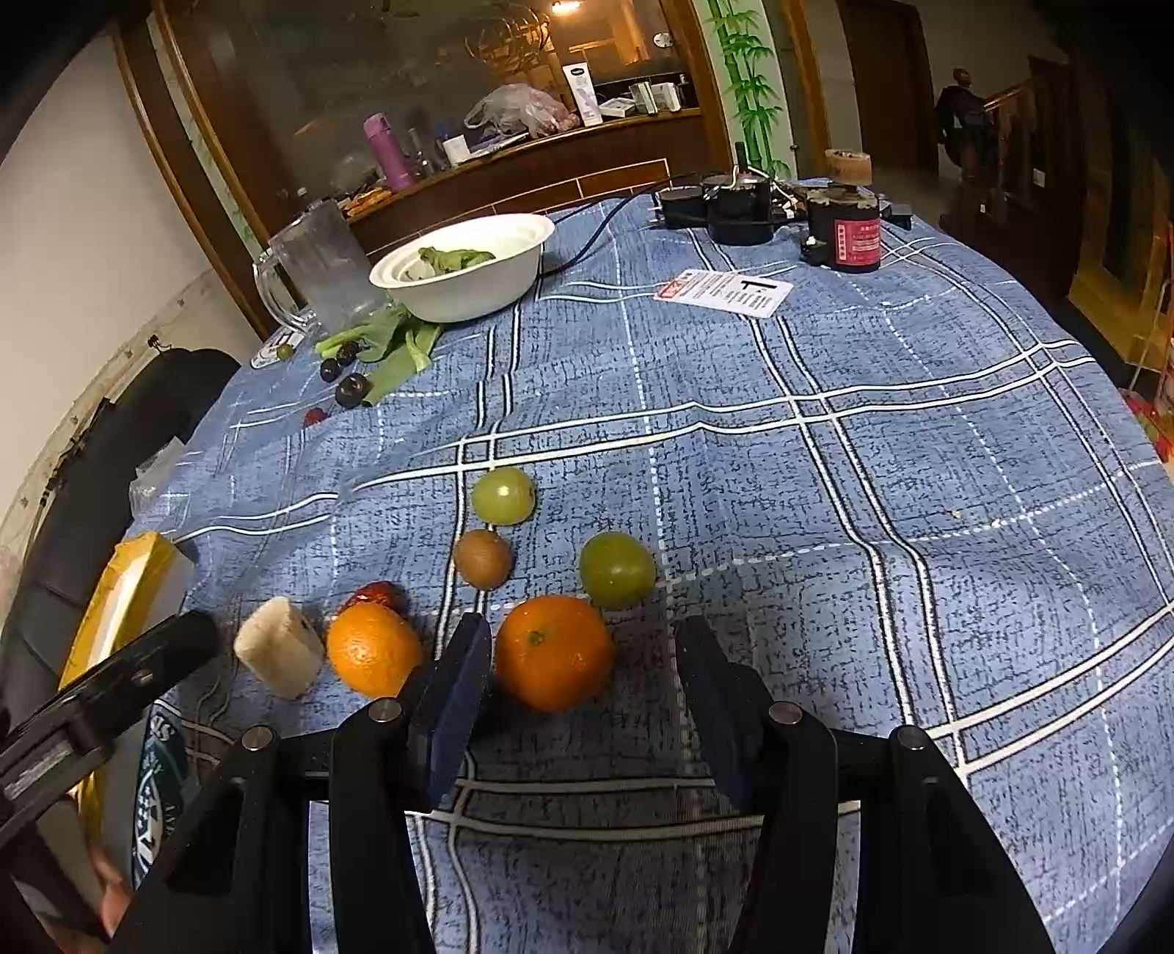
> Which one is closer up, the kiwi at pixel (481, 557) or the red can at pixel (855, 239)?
Closer: the kiwi
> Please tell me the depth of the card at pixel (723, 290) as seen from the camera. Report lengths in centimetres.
The card at pixel (723, 290) sits about 26.2 centimetres away.
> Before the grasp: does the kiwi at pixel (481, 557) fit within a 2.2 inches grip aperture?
Yep
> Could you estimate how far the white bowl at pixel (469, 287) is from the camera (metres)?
It's roughly 0.284 metres from the lens.
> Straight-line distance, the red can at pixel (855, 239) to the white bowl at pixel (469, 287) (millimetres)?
Around 275 millimetres.
